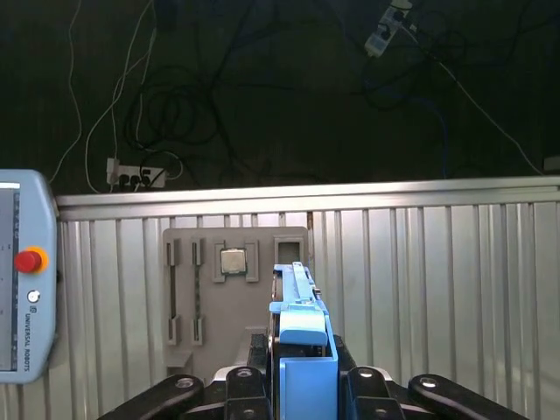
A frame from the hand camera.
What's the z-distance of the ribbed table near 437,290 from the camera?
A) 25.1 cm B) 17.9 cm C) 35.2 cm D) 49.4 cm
D)

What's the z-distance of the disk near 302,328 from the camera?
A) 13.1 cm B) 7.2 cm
A)

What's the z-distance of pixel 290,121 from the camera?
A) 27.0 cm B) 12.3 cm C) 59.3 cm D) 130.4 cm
D)

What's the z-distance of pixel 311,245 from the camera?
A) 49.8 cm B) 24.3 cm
A)

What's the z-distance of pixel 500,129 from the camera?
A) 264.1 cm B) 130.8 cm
B)

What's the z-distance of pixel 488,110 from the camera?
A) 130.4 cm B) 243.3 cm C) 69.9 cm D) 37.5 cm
A)

